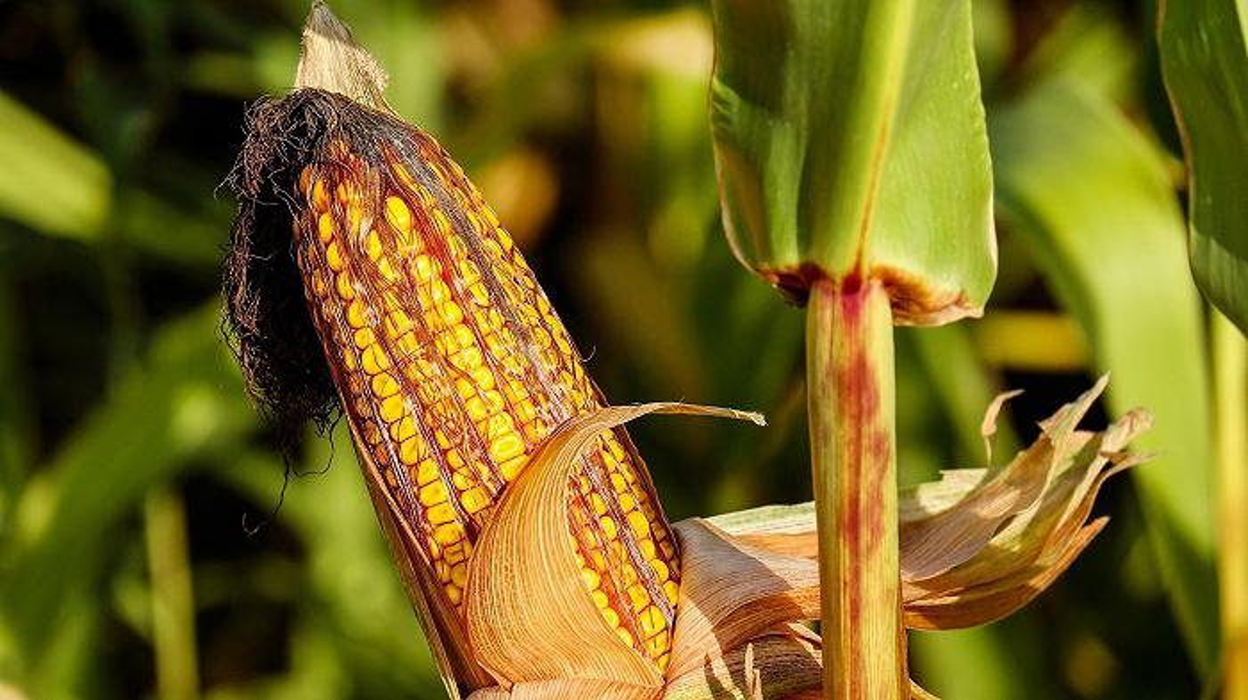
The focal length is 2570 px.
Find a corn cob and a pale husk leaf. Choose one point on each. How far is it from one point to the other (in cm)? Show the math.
Corn cob: at (466, 371), depth ≈ 63.8 cm
Pale husk leaf: at (983, 529), depth ≈ 67.1 cm
Difference across the image ≈ 13.9 cm
Depth difference = 67.1 − 63.8 = 3.3 cm
Total distance = √(difference across the image² + depth difference²) = √(13.9² + 3.3²) = 14.3 cm
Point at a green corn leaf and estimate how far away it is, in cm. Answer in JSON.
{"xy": [1124, 307], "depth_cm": 94.6}
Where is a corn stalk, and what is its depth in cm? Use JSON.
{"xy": [856, 487], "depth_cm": 60.2}
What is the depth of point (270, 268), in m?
0.663
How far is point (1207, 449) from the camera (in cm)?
95.2
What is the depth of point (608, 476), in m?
0.654
